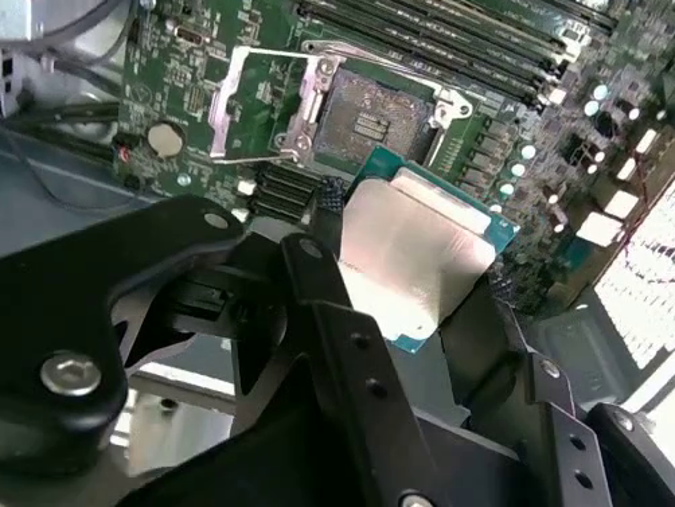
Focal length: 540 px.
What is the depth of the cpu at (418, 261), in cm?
15.5
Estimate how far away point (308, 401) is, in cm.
8.0
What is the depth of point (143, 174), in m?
0.336
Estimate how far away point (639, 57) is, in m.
0.291
